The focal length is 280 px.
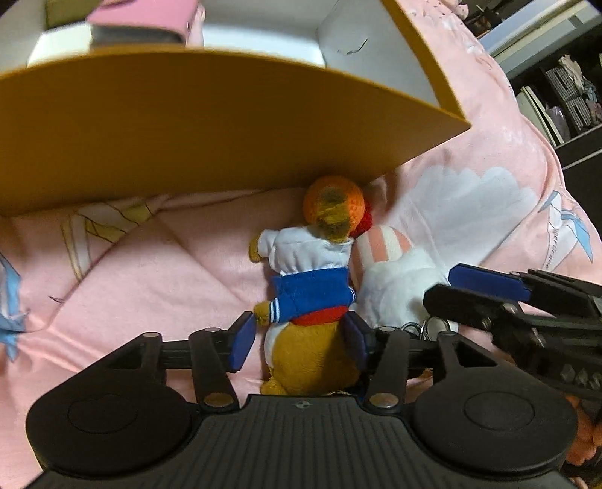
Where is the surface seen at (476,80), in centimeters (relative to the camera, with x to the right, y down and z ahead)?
(20.0, -19.5, 23.2)

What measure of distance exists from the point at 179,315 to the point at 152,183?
7.8 centimetres

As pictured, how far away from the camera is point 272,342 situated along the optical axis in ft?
0.471

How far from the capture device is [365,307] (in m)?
0.177

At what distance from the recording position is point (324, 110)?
0.381 feet

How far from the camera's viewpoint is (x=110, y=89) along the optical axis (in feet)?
0.219

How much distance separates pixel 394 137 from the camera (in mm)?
153

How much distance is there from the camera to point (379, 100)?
0.113 meters

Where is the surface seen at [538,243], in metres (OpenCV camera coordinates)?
(0.219, -0.006, 0.191)

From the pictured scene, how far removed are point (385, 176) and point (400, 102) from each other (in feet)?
0.372

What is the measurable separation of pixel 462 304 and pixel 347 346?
0.063 m

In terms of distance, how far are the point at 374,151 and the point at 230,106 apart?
0.338 feet

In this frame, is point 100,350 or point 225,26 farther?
point 225,26

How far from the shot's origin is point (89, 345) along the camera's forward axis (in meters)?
0.119

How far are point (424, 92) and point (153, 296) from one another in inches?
8.91

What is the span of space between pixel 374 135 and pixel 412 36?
11.4 cm

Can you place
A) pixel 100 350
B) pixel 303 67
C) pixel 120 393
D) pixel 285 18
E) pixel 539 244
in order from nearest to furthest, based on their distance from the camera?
pixel 120 393 → pixel 303 67 → pixel 100 350 → pixel 539 244 → pixel 285 18

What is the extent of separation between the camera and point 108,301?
0.429 ft

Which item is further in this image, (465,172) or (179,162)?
(465,172)

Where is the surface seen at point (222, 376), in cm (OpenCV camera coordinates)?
(-2.2, 3.5, 7.0)

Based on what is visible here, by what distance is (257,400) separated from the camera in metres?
0.060

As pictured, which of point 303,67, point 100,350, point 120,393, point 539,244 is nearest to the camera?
point 120,393

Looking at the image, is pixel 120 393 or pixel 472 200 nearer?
pixel 120 393
